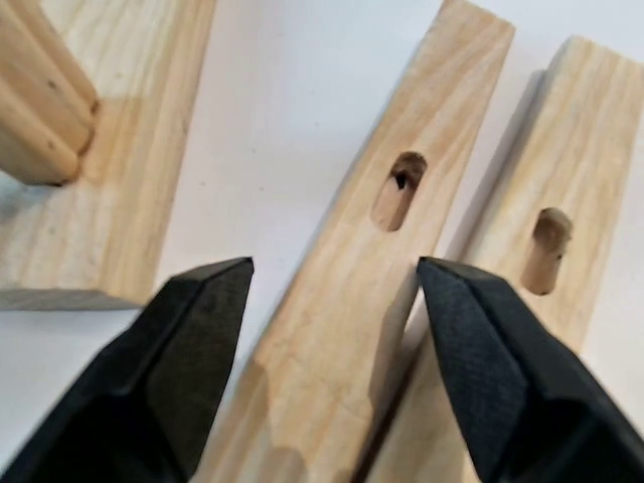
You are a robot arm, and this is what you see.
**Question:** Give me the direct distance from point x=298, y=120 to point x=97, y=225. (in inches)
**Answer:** 3.4

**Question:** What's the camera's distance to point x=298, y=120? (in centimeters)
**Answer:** 13.1

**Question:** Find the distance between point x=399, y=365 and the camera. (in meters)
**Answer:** 0.106

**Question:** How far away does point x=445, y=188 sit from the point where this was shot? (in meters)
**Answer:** 0.107

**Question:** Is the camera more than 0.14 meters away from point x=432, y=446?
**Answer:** No

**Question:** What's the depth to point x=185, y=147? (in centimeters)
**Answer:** 12.5

